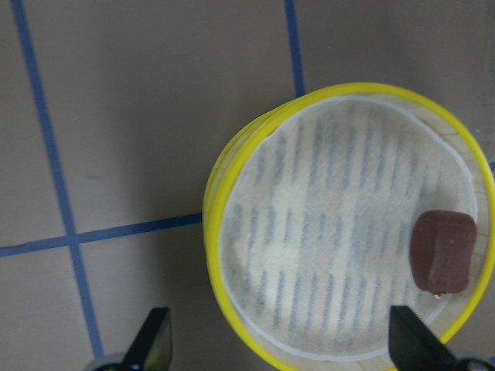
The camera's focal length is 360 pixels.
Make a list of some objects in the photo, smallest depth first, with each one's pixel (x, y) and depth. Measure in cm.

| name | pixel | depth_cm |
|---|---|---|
| yellow rimmed container | [227, 168] | 23.7 |
| dark red block | [442, 242] | 26.3 |
| white paper towel | [317, 223] | 28.7 |

